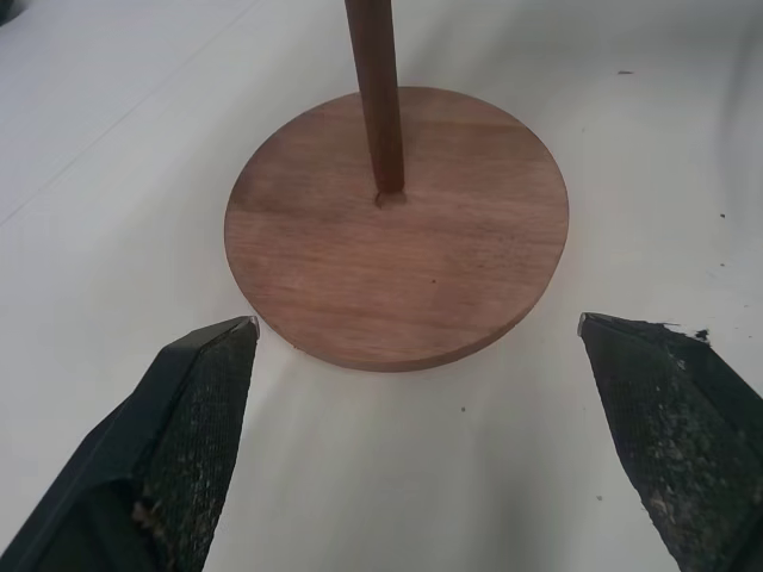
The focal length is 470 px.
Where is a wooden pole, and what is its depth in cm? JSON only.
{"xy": [370, 17], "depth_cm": 12.3}
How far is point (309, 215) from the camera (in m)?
0.194
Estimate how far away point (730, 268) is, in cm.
17.7
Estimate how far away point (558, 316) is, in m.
0.175
